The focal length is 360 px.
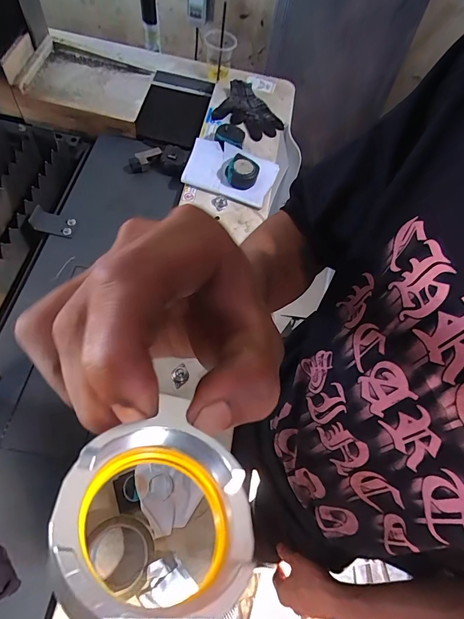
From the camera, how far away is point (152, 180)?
2.949ft

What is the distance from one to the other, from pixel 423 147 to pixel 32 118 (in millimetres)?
1029

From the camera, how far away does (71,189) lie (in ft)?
2.756

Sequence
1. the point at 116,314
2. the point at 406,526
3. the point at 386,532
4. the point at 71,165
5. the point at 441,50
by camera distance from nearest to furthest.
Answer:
the point at 116,314, the point at 406,526, the point at 386,532, the point at 71,165, the point at 441,50

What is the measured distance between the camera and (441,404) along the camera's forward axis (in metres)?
0.254

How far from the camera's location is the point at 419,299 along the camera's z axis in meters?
0.266

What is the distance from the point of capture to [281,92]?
1.181 metres

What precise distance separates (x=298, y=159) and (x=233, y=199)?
328 millimetres

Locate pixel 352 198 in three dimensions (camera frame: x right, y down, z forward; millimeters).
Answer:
(109, -100, 322)

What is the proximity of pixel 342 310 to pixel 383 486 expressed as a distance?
16.9 centimetres

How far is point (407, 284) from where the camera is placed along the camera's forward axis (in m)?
0.278

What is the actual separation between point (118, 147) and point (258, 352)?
95.7 cm

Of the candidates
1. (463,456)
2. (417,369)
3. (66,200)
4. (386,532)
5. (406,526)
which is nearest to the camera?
(463,456)

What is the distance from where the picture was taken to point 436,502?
0.884 ft

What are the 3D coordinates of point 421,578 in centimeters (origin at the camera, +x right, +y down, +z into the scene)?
(20.8, 29.4, 39.2)

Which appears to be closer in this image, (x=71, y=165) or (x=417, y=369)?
(x=417, y=369)

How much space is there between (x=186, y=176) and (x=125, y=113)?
0.831ft

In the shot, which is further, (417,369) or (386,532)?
(386,532)

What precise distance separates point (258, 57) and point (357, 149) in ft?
6.779

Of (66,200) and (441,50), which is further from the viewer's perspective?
(441,50)

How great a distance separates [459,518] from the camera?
0.803 feet

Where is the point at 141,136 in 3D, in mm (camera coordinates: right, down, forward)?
(-240, -458, 947)

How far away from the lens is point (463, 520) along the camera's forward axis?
241mm
